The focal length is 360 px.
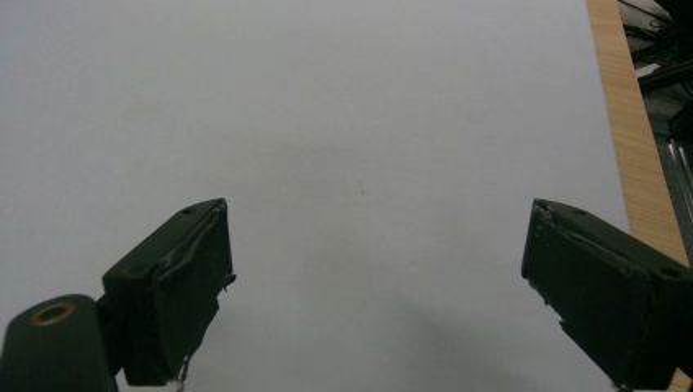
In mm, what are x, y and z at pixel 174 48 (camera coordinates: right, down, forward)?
(-102, -87, 209)

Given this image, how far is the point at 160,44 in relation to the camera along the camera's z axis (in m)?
0.211

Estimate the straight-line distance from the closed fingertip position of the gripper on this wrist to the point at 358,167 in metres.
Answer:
0.058

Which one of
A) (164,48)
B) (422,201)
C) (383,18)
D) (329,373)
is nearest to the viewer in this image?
(329,373)

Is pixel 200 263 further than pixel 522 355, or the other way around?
pixel 522 355

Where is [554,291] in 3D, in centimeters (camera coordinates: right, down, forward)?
(5.0, 2.3, 8.4)

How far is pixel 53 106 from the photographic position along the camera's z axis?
17.8 cm

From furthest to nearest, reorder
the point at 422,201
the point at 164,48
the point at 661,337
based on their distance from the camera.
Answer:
the point at 164,48 > the point at 422,201 > the point at 661,337

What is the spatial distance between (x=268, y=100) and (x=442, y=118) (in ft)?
0.302

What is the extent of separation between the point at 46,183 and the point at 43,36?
11.7cm

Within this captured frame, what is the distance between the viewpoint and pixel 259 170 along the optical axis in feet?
0.534

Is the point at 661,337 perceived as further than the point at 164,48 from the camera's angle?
No

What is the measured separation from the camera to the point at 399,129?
181 millimetres

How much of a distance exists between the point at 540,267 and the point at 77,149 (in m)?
0.193

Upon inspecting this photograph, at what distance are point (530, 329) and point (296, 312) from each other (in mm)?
87

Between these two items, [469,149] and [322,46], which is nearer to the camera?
[469,149]

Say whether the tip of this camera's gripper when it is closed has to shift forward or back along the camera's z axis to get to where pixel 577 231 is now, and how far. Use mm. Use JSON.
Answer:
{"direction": "back", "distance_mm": 34}

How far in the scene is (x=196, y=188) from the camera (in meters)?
0.155

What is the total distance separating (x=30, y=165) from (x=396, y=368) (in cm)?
17.8

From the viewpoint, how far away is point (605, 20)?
0.946ft

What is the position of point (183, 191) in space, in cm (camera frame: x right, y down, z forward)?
(-7.0, -0.2, 15.4)

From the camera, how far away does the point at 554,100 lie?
20.0 cm

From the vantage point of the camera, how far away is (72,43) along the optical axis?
208 millimetres

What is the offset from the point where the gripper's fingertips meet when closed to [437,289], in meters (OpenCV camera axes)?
(0.026, 0.030, 0.024)

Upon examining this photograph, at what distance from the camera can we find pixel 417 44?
22.2 centimetres

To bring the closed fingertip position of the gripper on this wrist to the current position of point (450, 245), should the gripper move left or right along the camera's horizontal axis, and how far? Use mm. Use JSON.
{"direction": "right", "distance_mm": 34}
